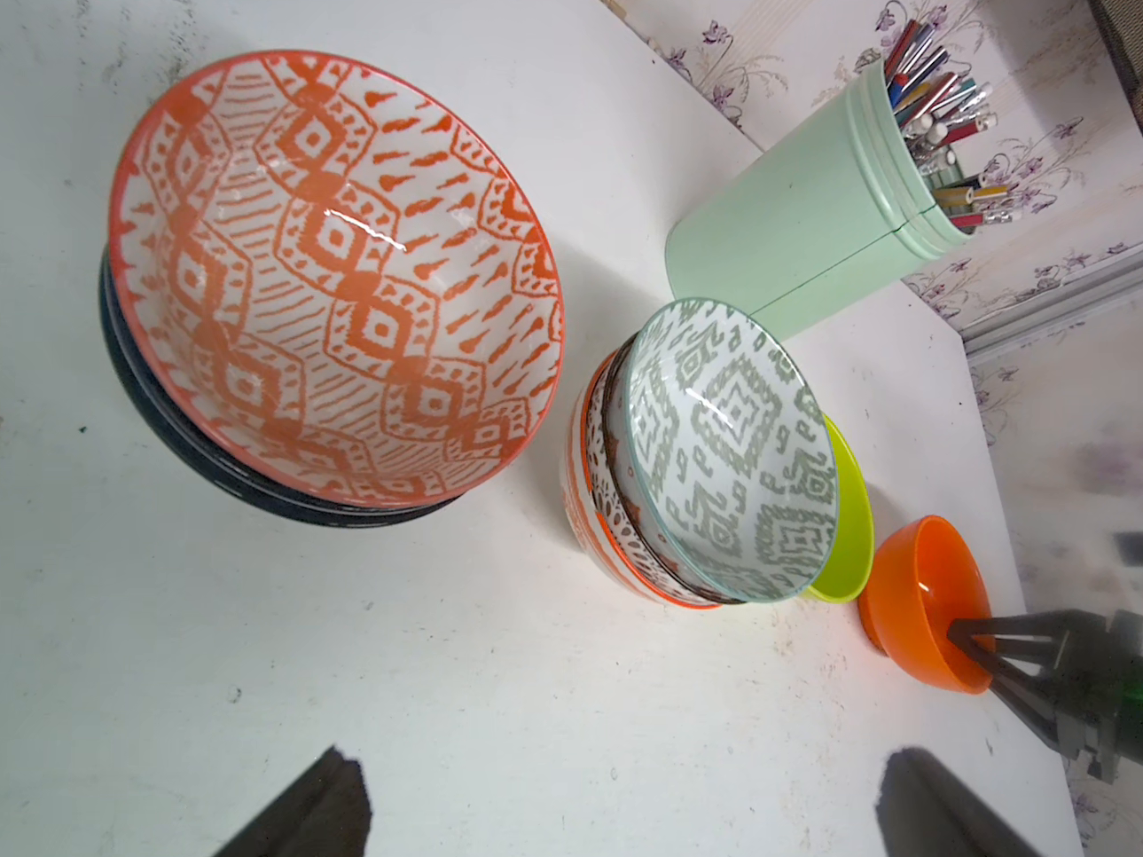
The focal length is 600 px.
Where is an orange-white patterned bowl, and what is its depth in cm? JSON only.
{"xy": [334, 268], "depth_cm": 19.8}
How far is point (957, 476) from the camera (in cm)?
63.6
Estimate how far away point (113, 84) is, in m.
0.21
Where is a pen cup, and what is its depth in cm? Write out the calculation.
Pixel: (825, 220)
Opposite edges: (671, 288), (910, 158)
Size in the image = √((910 − 671)² + (288 − 158)²) = 272 px
True size ≈ 15.3 cm
Depth = focal length × true size ÷ size in the image = 600 × 15.3 ÷ 272 = 33.8 cm
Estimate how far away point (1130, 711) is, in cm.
33.5
